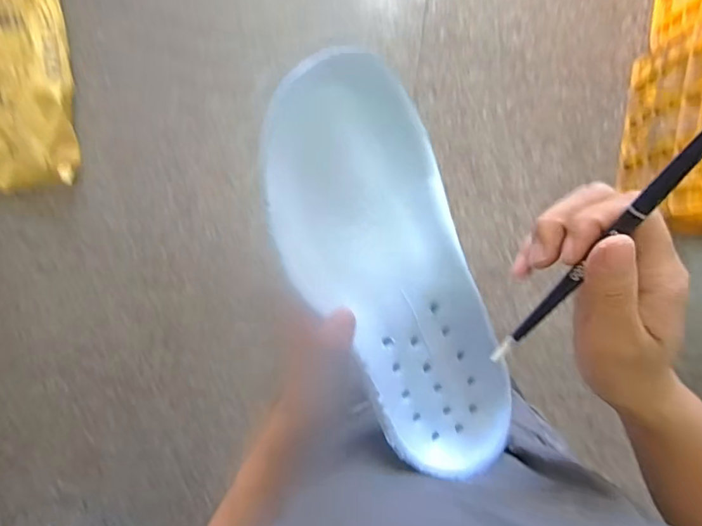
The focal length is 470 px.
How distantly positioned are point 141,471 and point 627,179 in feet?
5.18

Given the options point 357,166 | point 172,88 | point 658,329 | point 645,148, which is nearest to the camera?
point 658,329

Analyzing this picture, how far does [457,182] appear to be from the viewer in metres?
1.30

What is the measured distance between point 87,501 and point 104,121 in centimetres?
111.8

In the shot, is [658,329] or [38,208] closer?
[658,329]

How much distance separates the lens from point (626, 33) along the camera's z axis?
1.27 m

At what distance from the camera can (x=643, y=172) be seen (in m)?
1.18

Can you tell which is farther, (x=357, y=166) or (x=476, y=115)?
(x=476, y=115)

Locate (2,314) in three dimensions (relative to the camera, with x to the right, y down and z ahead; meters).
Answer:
(-1.018, 0.151, 1.332)

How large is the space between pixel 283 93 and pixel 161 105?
3.897 ft

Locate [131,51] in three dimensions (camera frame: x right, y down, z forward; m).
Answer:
(-0.621, -0.601, 1.309)

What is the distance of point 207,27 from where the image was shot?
131.1 centimetres

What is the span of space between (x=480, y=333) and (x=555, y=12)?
1.25m

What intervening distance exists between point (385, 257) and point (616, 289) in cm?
15.6

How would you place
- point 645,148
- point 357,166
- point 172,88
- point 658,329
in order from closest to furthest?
point 658,329 < point 357,166 < point 645,148 < point 172,88

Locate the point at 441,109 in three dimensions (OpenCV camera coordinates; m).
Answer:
(0.243, -0.415, 1.290)

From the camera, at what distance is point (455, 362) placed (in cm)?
37.6

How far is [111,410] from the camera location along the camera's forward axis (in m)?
1.34

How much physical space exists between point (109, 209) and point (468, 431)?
1.23m

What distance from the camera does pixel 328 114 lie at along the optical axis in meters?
0.30

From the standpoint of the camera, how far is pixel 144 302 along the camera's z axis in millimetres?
1299

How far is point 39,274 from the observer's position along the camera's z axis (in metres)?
1.32

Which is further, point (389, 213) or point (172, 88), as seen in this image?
point (172, 88)
